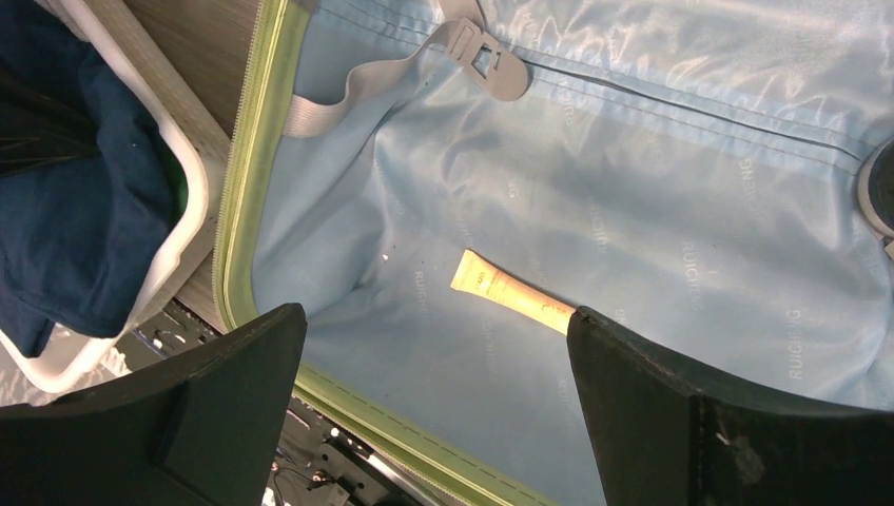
Suppose you stand behind the camera facing the same way. Which shoulder, left or right, is the navy cloth at <84, 206> farther from? -> Right
One statement says the luggage at <646, 185> is right of the image centre; another says it is left. Which should be rejected, the first or the second? -> The second
